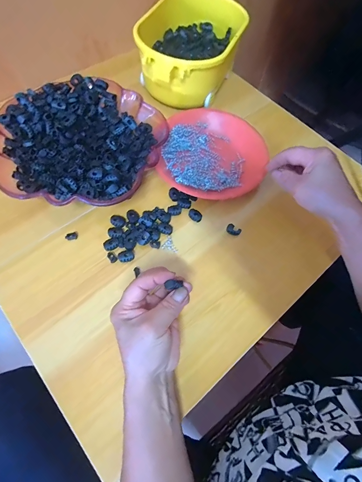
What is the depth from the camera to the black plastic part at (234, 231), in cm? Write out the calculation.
Opposite edges: (226, 226), (239, 234)
Actual size across the view ≈ 2.3 cm
Size in the image = √((239 - 226)² + (234 - 226)²) = 15 px
Focal length ≈ 270 px
Distance from the camera = focal length · actual size / size in the image = 270 · 2.3 / 15 = 41.4 cm
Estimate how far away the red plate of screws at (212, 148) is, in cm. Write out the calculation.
Opposite edges: (159, 156), (269, 156)
Actual size across the view ≈ 18.7 cm
Size in the image = 269 - 159 = 110 px
Distance from the camera = focal length · actual size / size in the image = 270 · 18.7 / 110 = 45.9 cm
